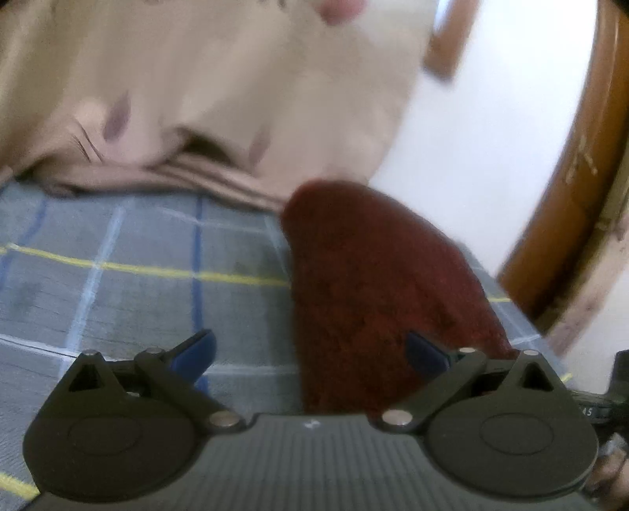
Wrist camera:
estimated depth of the bed at (x=154, y=239): 285 mm
closer to camera (the blurred maroon mound at (x=374, y=291) vs the point at (x=541, y=179)): the blurred maroon mound at (x=374, y=291)
range offset the point at (x=474, y=47) behind the point at (x=169, y=98): 90 mm
the point at (x=500, y=203) vs the point at (x=224, y=130) depth delta: 273 mm
measured distance the blurred maroon mound at (x=374, y=291) to the point at (x=169, y=98): 338 mm
